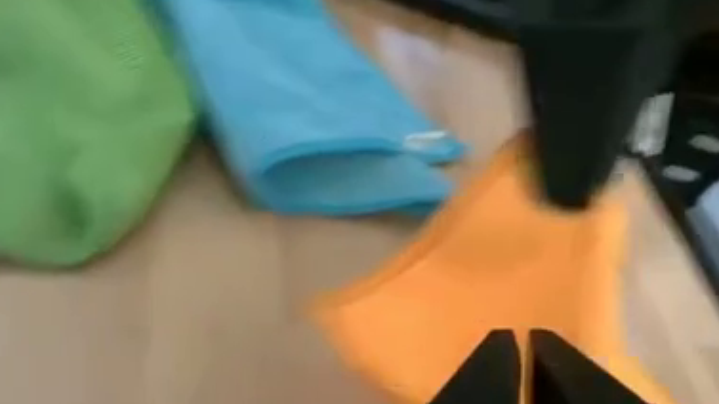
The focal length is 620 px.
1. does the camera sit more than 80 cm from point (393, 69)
no
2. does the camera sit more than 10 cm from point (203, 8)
yes
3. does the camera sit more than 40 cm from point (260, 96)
no
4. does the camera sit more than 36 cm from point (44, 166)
no
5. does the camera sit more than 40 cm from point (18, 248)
no
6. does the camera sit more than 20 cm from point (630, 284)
yes
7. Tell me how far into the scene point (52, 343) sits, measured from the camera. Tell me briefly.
20.5 cm or so.
